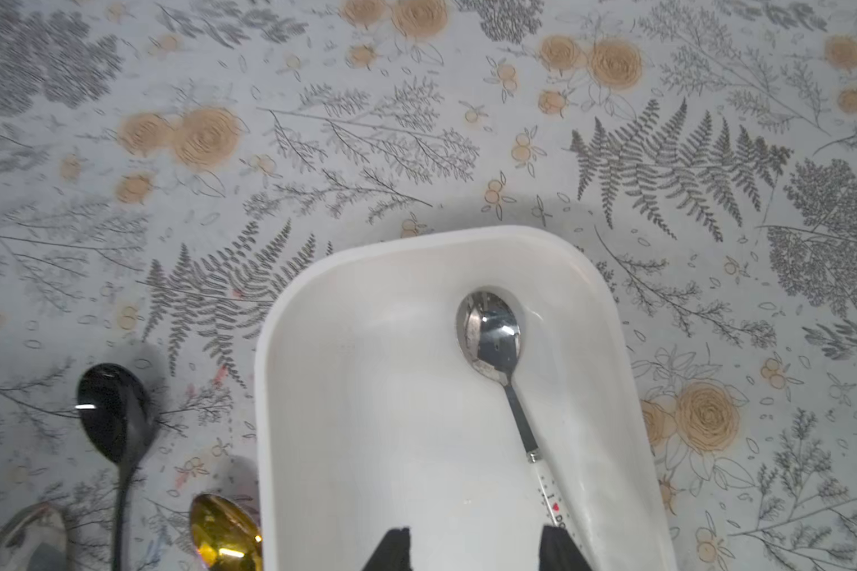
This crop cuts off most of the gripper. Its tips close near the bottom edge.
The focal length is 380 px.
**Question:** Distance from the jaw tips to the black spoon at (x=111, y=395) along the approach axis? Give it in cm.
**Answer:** 9.9 cm or so.

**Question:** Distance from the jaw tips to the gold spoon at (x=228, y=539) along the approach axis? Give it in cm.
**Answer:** 6.5 cm or so.

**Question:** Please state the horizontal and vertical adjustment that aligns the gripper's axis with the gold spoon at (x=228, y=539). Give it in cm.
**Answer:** The in-plane displacement from the gripper axis to the gold spoon at (x=228, y=539) amounts to 12.8 cm to the left and 8.6 cm down.

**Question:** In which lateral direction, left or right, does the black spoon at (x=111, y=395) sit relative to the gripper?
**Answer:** Left, that's it.

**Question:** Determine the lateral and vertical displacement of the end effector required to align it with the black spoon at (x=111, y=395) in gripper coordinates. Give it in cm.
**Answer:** The gripper should go 19.3 cm to the left and 2.8 cm down.

